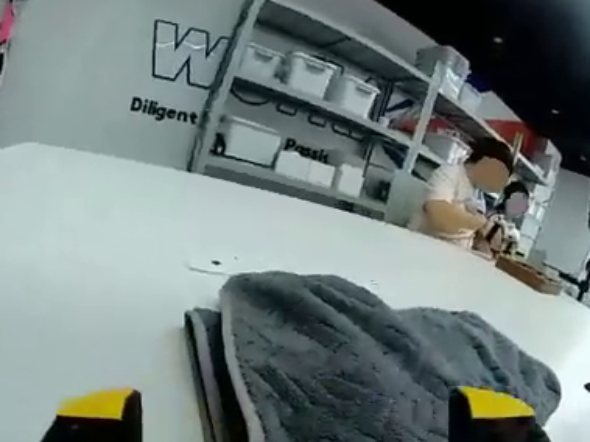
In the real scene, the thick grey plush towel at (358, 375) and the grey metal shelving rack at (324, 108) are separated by 208.9 cm, point to point.
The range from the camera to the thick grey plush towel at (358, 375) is 17.5 cm.
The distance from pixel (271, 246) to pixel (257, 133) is 187.0 cm.
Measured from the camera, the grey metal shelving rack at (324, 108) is 208.3 cm away.
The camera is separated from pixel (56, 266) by 22.3 cm.
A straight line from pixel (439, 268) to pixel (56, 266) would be 75.1 cm long.
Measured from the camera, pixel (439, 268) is 73.0 cm away.
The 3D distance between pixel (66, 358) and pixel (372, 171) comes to 308.3 cm.
